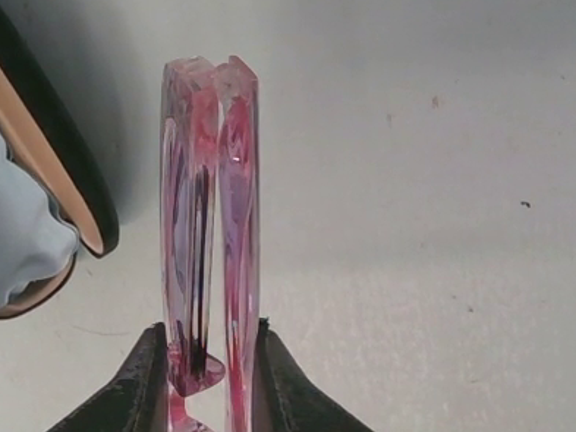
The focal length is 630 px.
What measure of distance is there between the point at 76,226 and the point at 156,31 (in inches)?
3.69

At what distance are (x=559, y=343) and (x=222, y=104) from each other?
16.3 centimetres

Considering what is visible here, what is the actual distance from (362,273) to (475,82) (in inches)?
3.13

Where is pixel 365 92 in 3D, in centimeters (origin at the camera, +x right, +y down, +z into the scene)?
(2.7, -4.3, 23.5)

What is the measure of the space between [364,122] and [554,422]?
0.430 ft

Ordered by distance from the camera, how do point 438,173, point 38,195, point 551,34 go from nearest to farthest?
1. point 551,34
2. point 438,173
3. point 38,195

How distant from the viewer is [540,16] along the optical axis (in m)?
0.211

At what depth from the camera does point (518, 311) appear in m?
0.234

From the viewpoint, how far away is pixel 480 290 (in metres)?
0.237

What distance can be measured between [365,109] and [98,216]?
107mm

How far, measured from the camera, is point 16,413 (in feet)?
1.124

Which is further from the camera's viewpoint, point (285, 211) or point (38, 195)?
point (38, 195)

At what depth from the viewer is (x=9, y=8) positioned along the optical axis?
278 mm

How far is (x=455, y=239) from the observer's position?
9.28 inches

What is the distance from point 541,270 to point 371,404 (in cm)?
8.7

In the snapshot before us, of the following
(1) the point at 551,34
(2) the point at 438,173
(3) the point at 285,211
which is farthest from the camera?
(3) the point at 285,211

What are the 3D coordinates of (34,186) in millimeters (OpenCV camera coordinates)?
(-117, -14, 283)

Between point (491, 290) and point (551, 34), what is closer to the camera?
point (551, 34)

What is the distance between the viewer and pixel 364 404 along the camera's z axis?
0.264 meters

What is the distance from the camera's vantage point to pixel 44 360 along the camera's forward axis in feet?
1.065

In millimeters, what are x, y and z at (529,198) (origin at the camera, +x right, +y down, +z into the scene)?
(81, -5, 224)

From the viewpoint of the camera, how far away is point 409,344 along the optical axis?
0.823 ft
